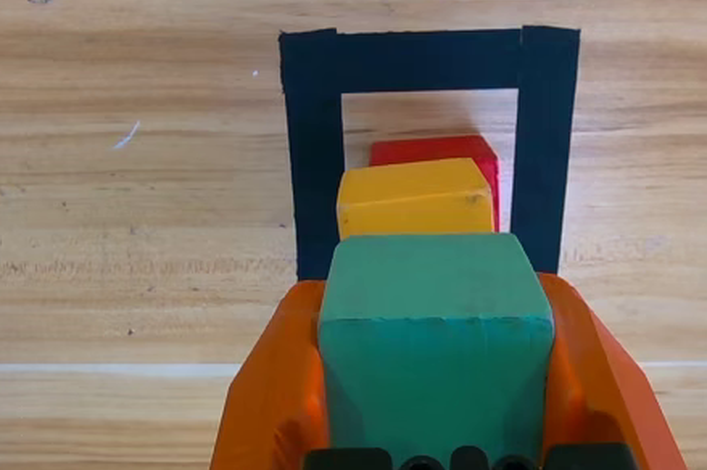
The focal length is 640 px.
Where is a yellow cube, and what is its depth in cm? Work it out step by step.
Pixel: (422, 197)
Edges: (338, 200), (489, 194)
Apparent size = √((489 - 338)² + (200 - 194)²) = 151 px
True size ≈ 3.9 cm
Distance = focal length · true size / apparent size = 640 · 3.9 / 151 = 16.5 cm
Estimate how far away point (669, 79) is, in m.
0.220
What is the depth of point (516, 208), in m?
0.238
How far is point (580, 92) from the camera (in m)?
0.222
